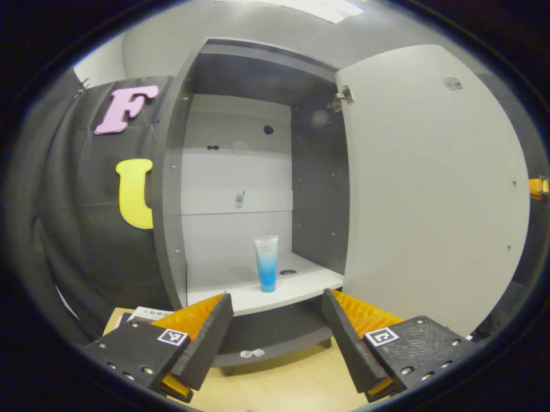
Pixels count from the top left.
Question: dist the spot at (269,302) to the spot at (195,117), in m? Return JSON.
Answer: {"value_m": 0.636}

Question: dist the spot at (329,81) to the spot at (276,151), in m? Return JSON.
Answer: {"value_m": 0.334}

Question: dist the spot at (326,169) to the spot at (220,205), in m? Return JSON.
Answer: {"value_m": 0.334}

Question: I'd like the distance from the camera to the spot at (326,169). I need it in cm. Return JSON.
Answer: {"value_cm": 46.5}

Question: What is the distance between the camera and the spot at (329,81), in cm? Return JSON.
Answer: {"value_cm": 37.1}

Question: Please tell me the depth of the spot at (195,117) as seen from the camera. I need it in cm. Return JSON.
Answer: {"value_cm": 50.1}

